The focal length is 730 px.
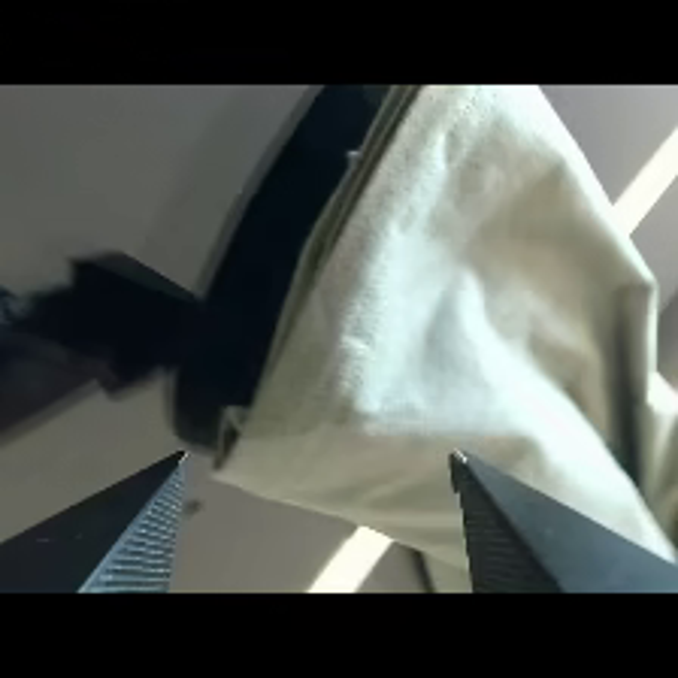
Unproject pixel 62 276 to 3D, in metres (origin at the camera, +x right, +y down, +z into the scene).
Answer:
(-0.063, -0.019, 0.181)

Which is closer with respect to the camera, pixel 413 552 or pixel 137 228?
pixel 137 228

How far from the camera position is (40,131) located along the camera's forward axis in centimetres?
16.9

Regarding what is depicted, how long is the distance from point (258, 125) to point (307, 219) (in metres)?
0.030

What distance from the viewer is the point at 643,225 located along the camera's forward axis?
294 millimetres

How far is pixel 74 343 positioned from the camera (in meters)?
0.186

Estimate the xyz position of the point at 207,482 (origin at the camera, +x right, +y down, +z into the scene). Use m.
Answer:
(-0.033, 0.039, 0.216)

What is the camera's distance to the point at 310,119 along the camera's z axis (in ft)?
0.674

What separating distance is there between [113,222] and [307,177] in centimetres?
5.8

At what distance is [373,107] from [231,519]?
13.1 centimetres

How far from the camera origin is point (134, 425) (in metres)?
0.199

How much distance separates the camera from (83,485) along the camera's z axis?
0.196 m

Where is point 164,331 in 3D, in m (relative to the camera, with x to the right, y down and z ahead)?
(-0.041, -0.006, 0.198)

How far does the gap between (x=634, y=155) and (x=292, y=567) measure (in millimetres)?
201

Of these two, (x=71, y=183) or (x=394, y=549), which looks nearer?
(x=71, y=183)

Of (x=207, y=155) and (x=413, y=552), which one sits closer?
(x=207, y=155)

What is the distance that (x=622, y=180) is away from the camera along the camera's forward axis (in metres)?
0.280

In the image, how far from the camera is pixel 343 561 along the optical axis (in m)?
0.251

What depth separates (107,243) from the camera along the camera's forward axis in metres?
0.183

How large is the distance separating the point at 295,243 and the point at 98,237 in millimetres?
57

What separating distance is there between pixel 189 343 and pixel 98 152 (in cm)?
5.6
